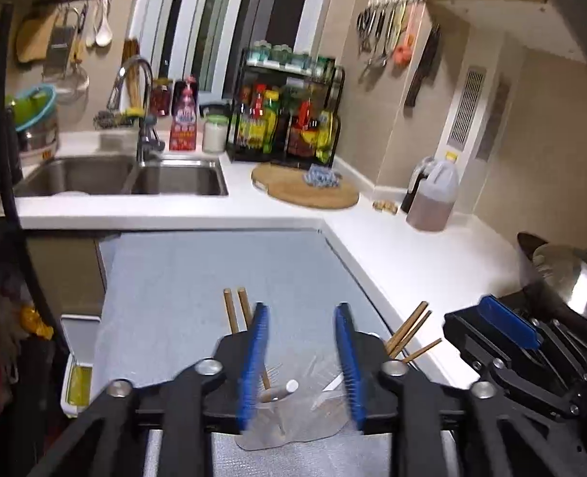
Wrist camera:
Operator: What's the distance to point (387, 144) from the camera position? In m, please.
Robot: Roughly 0.848 m from the viewpoint.
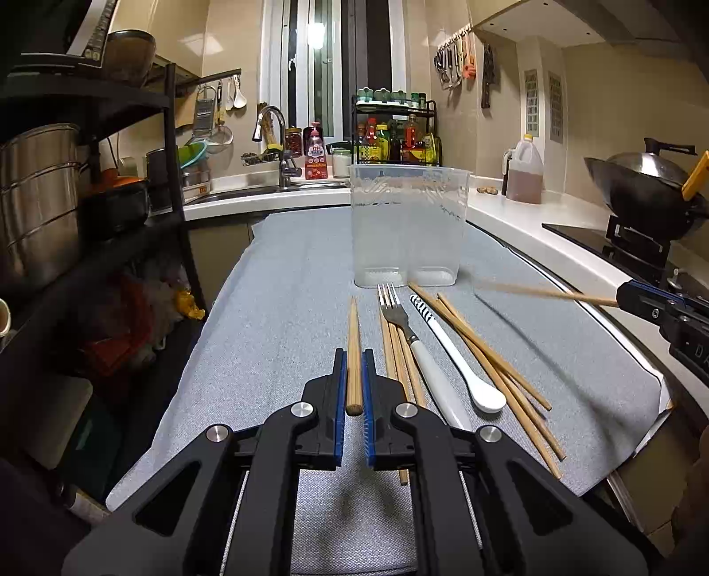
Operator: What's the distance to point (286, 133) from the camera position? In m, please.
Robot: Roughly 1.138 m from the viewpoint.
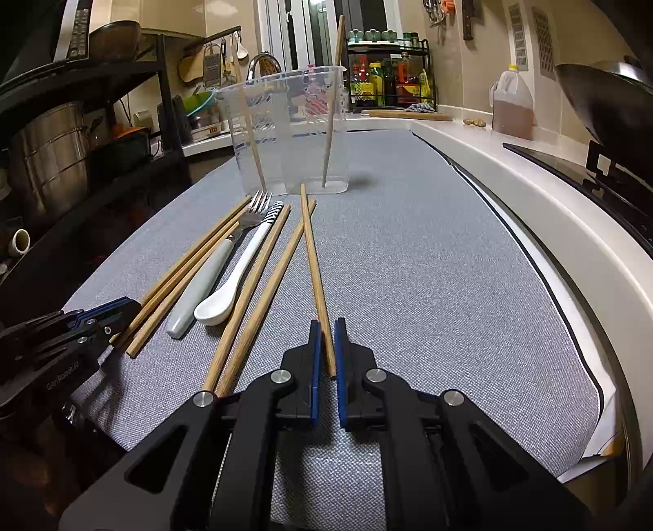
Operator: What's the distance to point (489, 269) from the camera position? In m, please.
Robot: Roughly 0.155 m from the viewpoint.
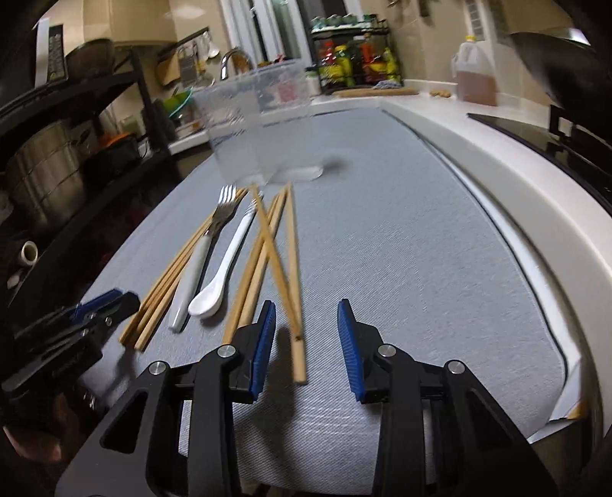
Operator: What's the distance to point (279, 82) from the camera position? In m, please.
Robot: Roughly 0.215 m from the viewpoint.
